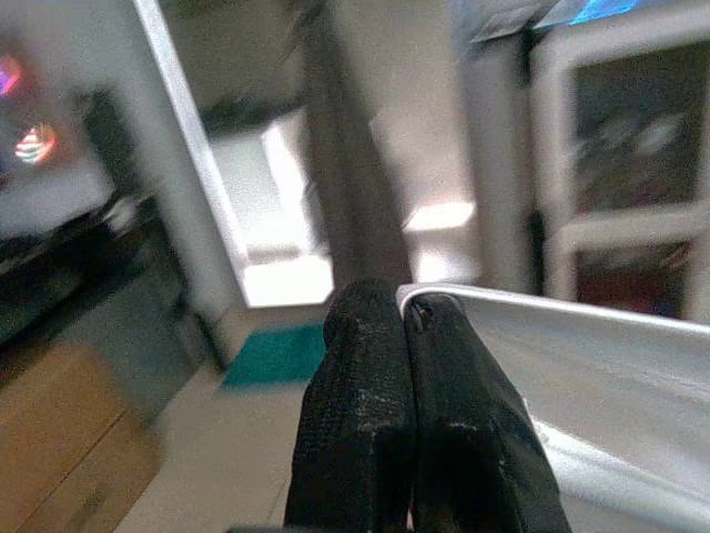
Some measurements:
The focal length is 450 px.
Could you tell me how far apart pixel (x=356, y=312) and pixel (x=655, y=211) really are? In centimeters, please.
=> Approximately 104.2 cm
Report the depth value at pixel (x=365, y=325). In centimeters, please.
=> Approximately 7.4 cm
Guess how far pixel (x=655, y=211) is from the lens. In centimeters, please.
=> Approximately 91.9 cm
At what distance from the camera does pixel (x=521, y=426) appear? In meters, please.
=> Approximately 0.062 m
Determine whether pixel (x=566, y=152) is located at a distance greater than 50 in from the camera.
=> No
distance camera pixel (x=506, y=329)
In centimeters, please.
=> Approximately 10.3 cm
